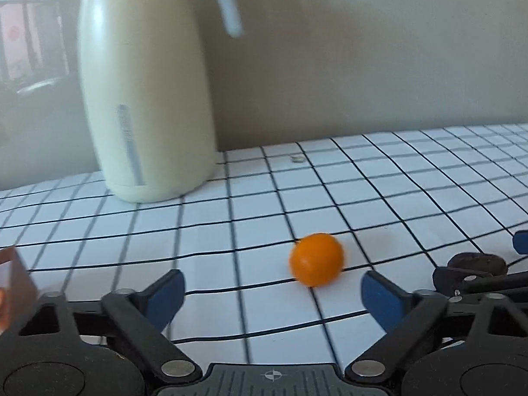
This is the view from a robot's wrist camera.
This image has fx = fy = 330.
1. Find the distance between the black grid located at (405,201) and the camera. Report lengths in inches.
approximately 11.5 in
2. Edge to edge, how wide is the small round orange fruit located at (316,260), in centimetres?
approximately 3.6 cm
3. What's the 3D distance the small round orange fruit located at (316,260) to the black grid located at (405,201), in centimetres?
approximately 14.2 cm
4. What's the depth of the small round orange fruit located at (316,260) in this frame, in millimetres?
approximately 198 mm
